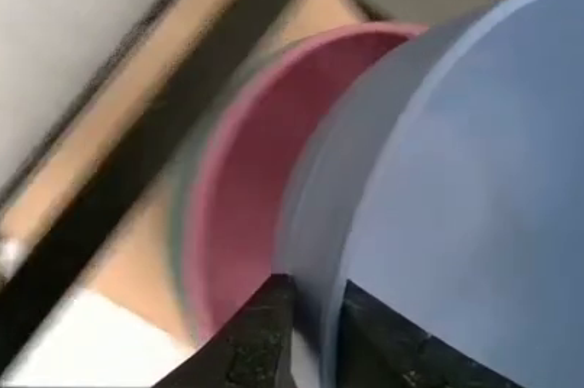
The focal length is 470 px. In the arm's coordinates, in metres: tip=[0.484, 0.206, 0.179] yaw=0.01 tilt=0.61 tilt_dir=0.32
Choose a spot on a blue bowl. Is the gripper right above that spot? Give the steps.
Blue bowl: at (520, 199)
Spot straight below the gripper: (101, 201)
Offset right in the image ≈ 0.096 m
Offset up in the image ≈ 0.014 m
Image right, in the arm's axes = (cos(yaw), sin(yaw)) = (cos(0.01), sin(0.01)) = (1.000, 0.010)
Image up, in the arm's axes = (-sin(yaw), cos(yaw)) = (-0.010, 1.000)
Move = offset right × image right + offset up × image up = 0.096 × (1.000, 0.010) + 0.014 × (-0.010, 1.000) = (0.096, 0.015) m
Goal = tip + move = (0.484, 0.206) + (0.096, 0.015) = (0.580, 0.221) m
Distance to move = √(0.096² + 0.015²) = 0.097 m
Lined up (within 0.02 m)? 0.097 ≥ 0.02, so no
